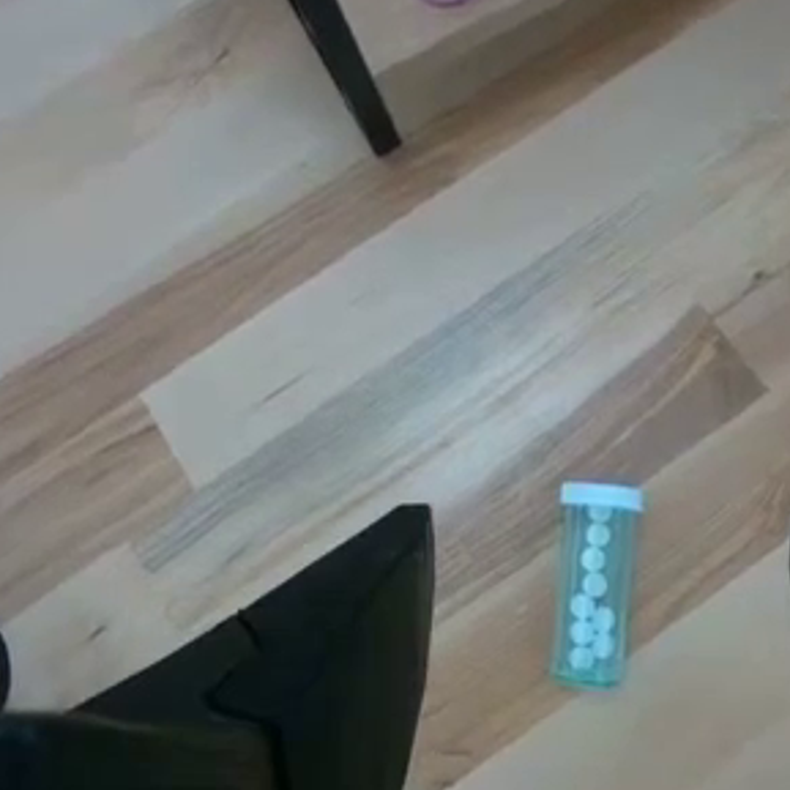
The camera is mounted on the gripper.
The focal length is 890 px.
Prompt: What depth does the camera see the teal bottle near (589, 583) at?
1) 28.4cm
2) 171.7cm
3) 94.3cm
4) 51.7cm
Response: 1

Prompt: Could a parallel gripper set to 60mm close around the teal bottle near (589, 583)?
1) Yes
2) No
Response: 1

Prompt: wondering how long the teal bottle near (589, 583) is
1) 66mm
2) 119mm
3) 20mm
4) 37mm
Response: 1

